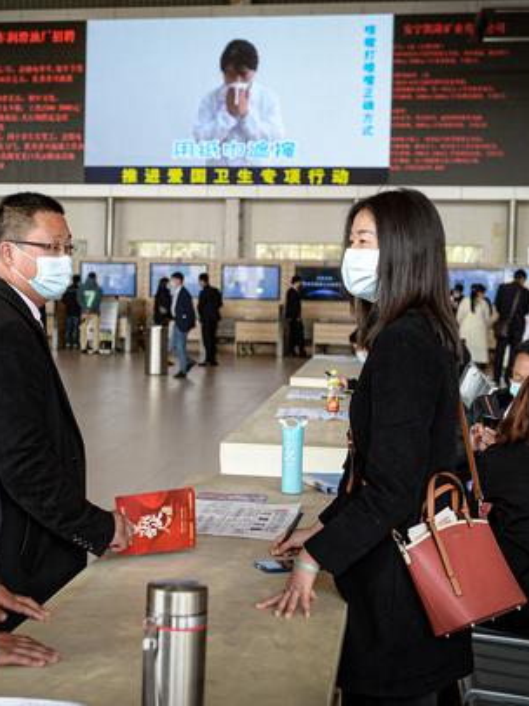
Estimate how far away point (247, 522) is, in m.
2.580
